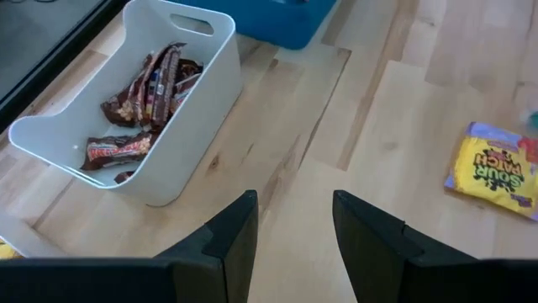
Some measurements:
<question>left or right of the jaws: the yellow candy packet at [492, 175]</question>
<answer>right</answer>
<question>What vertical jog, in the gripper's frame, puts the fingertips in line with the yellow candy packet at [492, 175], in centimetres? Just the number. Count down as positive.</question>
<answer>4.3</answer>
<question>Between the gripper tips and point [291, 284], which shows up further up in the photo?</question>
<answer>the gripper tips</answer>
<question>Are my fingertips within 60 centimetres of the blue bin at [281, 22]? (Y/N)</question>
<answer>Y</answer>
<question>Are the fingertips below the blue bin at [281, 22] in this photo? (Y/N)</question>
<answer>Y</answer>
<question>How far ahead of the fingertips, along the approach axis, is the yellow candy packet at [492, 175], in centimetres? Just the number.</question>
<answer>12.0</answer>
